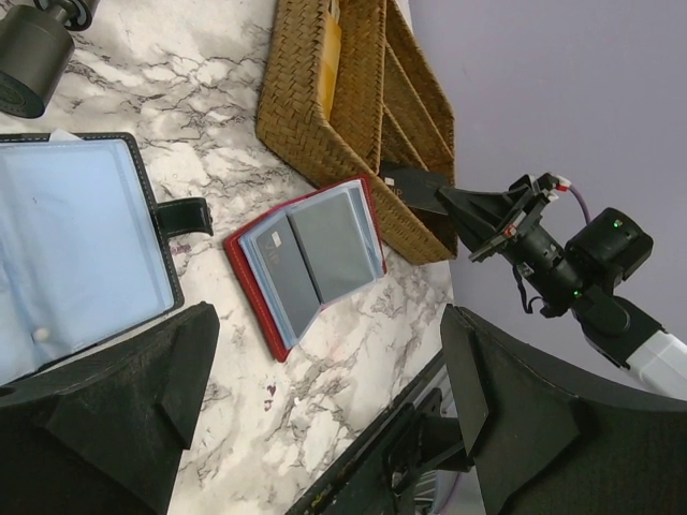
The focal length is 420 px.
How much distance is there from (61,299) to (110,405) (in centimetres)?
13.6

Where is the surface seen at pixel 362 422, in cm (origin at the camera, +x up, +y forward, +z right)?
(-16.4, 43.2, 1.6)

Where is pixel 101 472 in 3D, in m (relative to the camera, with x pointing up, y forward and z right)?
(-0.040, 0.079, -0.047)

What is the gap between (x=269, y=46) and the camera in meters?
0.366

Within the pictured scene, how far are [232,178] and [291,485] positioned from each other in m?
0.239

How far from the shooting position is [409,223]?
46.4 cm

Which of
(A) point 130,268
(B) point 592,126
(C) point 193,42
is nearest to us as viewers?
(A) point 130,268

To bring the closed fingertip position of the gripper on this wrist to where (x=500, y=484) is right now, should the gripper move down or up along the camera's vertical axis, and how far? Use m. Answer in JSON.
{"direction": "down", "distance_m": 0.032}

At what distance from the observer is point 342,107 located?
1.399 feet

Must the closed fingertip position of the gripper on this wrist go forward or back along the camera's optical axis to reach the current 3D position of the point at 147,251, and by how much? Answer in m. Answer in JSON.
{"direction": "forward", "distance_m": 0.081}

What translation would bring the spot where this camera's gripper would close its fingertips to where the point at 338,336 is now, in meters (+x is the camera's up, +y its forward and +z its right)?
(-0.053, 0.261, -0.001)

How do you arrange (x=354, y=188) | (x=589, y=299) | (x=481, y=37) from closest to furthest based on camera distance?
(x=354, y=188) < (x=589, y=299) < (x=481, y=37)

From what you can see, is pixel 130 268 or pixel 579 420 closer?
pixel 579 420

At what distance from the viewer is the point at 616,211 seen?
47.2 cm

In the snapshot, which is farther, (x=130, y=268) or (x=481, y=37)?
(x=481, y=37)

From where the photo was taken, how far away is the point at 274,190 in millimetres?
347

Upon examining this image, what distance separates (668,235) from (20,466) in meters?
0.783

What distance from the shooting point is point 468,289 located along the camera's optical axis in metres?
0.783

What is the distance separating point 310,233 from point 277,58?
0.470 ft

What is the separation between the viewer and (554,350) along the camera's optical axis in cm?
72.9

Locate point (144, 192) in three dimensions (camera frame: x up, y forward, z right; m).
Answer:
(0.039, 0.235, -0.114)

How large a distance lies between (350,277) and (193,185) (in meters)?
0.157

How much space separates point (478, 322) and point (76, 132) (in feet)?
0.704

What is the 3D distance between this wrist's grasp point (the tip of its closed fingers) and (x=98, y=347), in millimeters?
133

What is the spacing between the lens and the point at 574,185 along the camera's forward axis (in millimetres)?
681

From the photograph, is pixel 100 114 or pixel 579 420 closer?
pixel 579 420

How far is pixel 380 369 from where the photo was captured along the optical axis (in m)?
0.479
